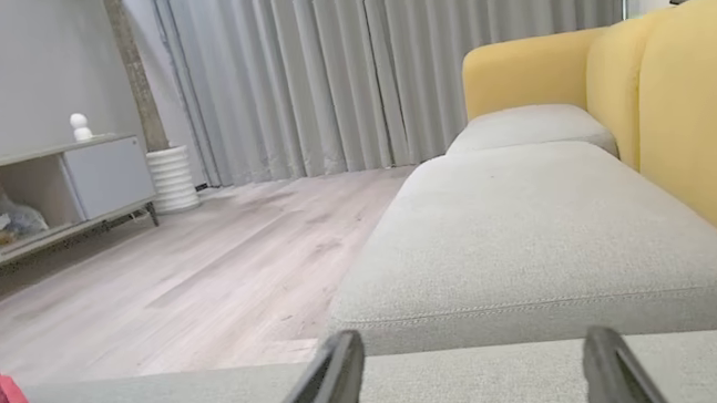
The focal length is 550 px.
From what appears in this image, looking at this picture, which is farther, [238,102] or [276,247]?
[238,102]

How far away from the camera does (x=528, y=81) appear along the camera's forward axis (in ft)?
8.867

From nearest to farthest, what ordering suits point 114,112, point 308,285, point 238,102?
point 308,285, point 114,112, point 238,102

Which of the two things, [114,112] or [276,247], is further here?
[114,112]

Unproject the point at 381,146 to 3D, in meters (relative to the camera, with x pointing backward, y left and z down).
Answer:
(-3.843, -0.166, -0.363)

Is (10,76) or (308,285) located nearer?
(308,285)

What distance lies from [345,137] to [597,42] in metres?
1.921

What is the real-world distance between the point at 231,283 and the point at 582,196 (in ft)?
4.578

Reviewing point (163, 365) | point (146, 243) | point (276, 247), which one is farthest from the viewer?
point (146, 243)

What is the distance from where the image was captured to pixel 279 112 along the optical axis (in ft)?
13.069

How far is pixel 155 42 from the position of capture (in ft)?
12.991

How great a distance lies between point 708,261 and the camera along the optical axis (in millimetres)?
580

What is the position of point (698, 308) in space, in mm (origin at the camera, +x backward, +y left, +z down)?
(-539, -373, 112)

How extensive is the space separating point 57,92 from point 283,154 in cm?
134.8

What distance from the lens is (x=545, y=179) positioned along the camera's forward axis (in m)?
0.998

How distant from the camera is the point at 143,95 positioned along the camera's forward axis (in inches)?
137.36

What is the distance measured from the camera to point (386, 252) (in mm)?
787

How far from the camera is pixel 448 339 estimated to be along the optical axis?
0.596m

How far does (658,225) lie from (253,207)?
272.9 centimetres

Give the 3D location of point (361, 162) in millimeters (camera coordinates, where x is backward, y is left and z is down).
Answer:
(-3900, -33, -261)

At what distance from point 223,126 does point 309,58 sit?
0.779m

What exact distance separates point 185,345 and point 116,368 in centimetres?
16.7

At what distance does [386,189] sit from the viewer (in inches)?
122.37
